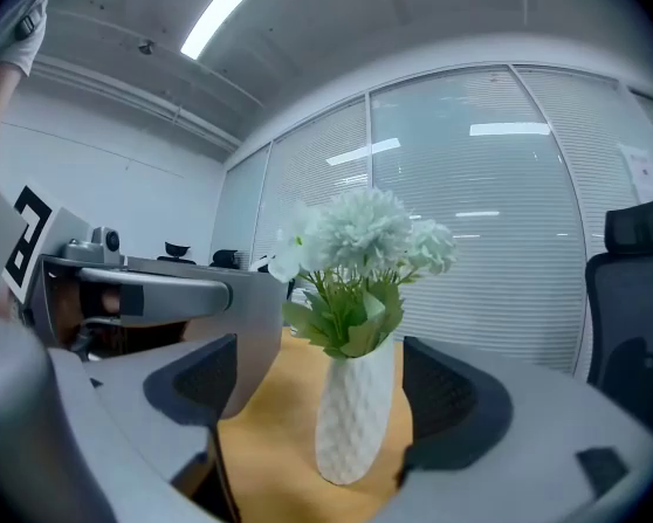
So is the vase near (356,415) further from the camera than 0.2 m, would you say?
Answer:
No.
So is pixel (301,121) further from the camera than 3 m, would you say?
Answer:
No.
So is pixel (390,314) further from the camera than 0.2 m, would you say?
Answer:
No.
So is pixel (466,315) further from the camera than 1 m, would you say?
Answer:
No.
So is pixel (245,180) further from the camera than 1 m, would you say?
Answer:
Yes.
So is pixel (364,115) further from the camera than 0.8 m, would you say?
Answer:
Yes.
